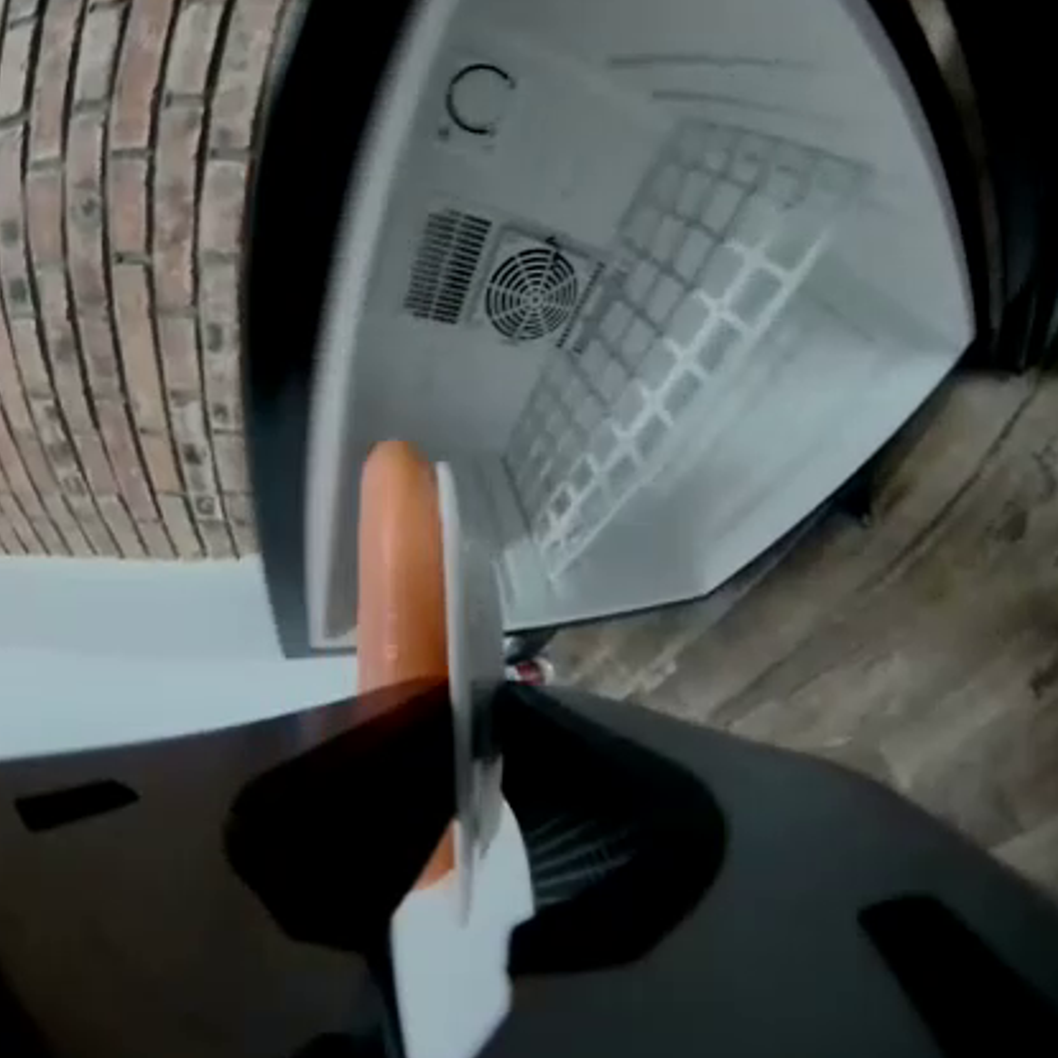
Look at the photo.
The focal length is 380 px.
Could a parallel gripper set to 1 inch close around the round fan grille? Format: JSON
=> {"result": false}
